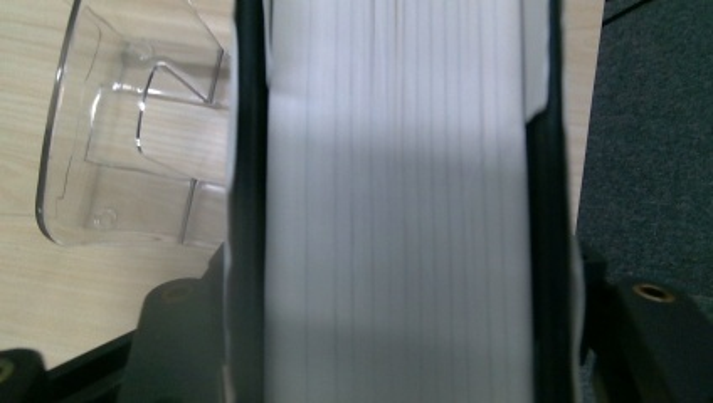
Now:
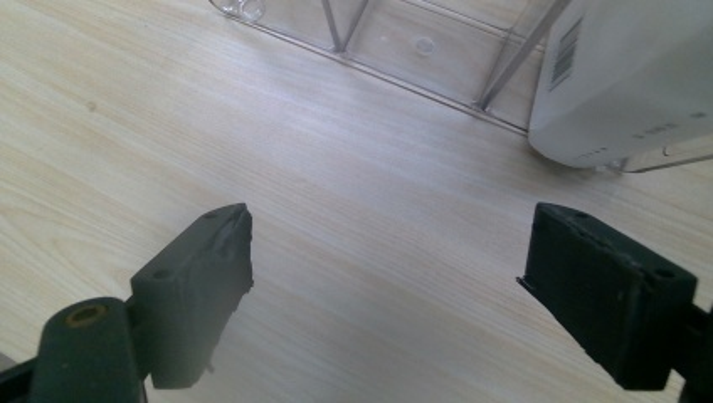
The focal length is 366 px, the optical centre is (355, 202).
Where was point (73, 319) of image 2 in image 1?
on the gripper
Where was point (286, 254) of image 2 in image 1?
out of view
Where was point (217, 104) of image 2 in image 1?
[95, 299]
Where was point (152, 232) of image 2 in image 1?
out of view
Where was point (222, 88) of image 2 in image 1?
[96, 285]
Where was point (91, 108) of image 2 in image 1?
out of view
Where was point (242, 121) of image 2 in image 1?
[119, 308]
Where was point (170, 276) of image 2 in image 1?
on the gripper
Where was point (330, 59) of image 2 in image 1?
[177, 243]
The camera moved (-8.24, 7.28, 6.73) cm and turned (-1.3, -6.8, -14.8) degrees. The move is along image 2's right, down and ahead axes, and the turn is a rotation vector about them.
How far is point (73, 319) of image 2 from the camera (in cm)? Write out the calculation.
Match in image 1: it moves with the camera, so can't triangulate
Depth ≈ 6.0 cm
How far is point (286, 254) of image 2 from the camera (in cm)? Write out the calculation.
Match in image 1: out of view, so can't triangulate
Depth ≈ 19.6 cm
